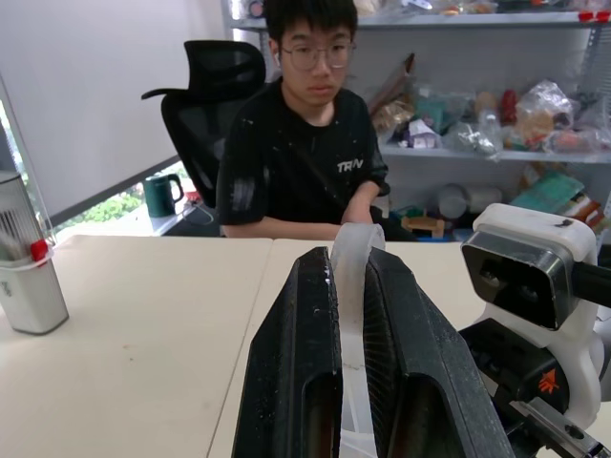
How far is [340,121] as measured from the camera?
0.912 m

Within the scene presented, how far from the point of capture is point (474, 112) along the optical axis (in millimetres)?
1450

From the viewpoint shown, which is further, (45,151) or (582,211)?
(582,211)

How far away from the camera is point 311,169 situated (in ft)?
2.948

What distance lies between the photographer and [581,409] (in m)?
0.168

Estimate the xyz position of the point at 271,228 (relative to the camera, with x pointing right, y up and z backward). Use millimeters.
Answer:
(-76, 3, -870)

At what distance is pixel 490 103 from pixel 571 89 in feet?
0.992

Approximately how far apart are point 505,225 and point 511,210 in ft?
0.037

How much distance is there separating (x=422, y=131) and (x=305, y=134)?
726 millimetres

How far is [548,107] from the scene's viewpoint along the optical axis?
1343mm

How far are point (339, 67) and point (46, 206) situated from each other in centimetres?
72.5

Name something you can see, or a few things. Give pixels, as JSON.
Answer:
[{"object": "plunger ring", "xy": [348, 253]}]

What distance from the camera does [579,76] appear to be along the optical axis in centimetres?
138.8

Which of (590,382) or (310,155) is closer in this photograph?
(590,382)

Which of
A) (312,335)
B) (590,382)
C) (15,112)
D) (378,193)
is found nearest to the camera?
(312,335)

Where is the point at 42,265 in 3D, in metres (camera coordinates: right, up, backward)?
(-0.290, -0.040, -0.414)

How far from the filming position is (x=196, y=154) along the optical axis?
3.328 ft

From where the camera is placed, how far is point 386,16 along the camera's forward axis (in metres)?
1.263
